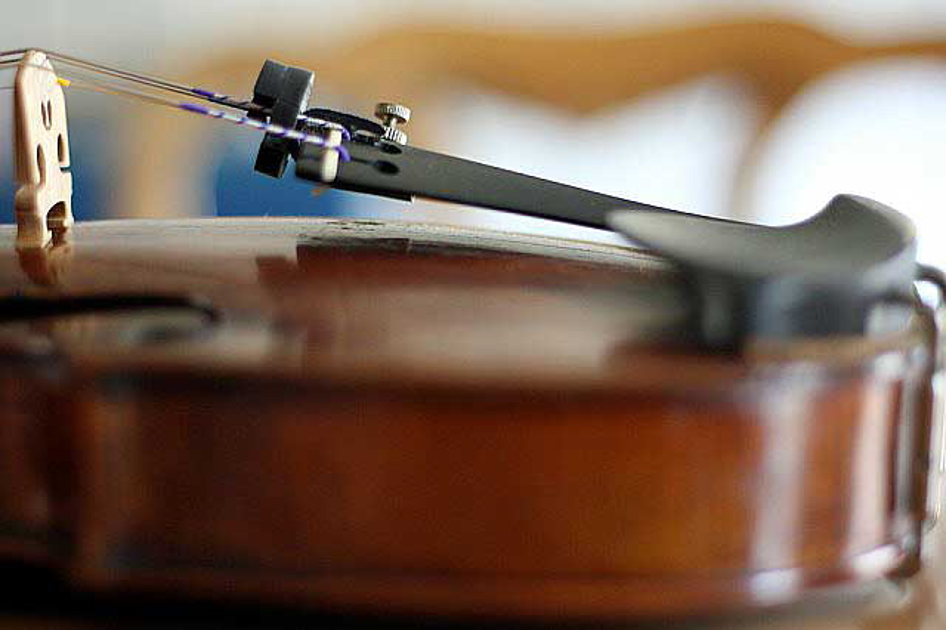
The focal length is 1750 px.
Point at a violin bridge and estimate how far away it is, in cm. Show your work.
Location: (40, 154)
Opposite edges: (37, 52), (43, 246)
Size in the image = sqrt((43 - 37)^2 + (246 - 52)^2) = 194 px
Real size ≈ 3.3 cm
Distance = focal length * real size / size in the image = 1750 * 3.3 / 194 = 29.8 cm
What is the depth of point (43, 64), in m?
0.304
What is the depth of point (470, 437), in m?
0.213
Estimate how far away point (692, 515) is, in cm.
21.5
